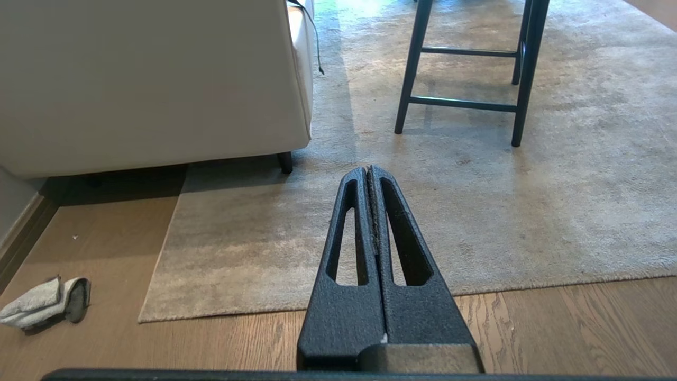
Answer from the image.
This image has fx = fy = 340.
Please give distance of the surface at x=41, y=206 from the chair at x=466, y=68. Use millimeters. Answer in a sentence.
The chair at x=466, y=68 lies at a distance from the surface at x=41, y=206 of about 1573 mm.
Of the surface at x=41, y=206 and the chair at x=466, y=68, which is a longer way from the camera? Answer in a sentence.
Of the surface at x=41, y=206 and the chair at x=466, y=68, the more distant from the viewpoint is the chair at x=466, y=68.
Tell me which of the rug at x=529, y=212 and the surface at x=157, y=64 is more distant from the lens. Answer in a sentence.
Of the two, the rug at x=529, y=212 and the surface at x=157, y=64, the farther is the rug at x=529, y=212.
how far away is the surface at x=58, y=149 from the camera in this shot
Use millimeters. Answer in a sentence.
From the viewpoint of this photo, the surface at x=58, y=149 is 889 mm away.
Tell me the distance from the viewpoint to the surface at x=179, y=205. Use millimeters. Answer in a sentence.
Seen from the camera, the surface at x=179, y=205 lies at a depth of 1036 mm.
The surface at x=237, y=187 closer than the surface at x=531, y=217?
No.
